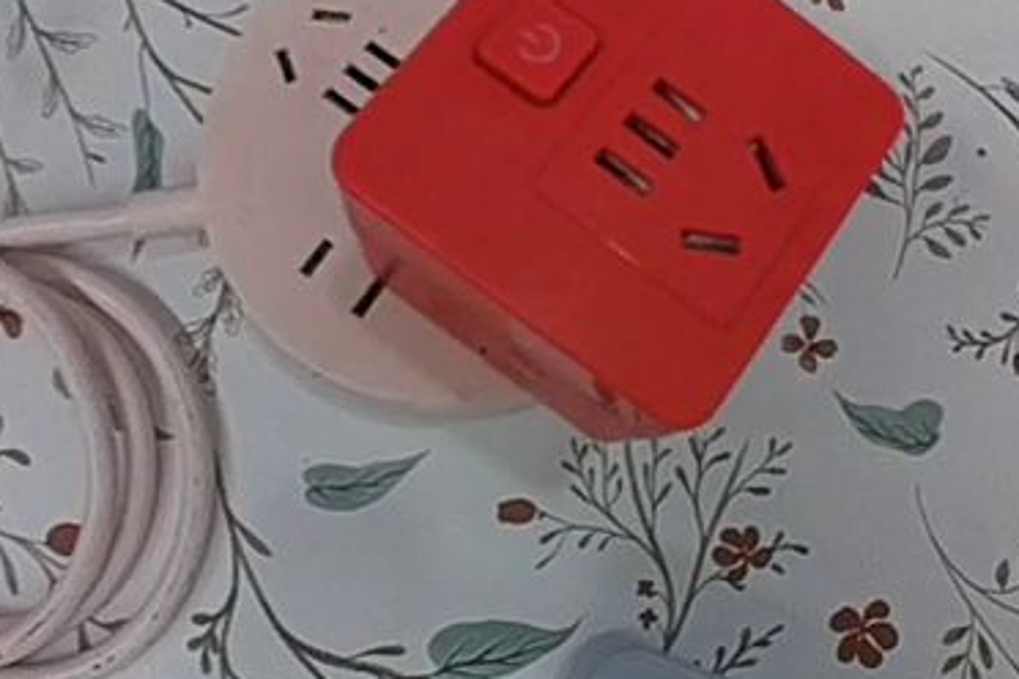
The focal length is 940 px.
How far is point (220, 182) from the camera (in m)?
0.164
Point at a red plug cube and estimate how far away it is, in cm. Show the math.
Location: (614, 162)
Opposite edges: (434, 32), (793, 298)
Size in the image = √((793 - 434)² + (298 - 32)²) = 447 px
Real size ≈ 5.8 cm
Depth = focal length × real size / size in the image = 940 × 5.8 / 447 = 12.2 cm
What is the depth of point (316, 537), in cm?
18.6
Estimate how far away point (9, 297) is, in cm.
16.2
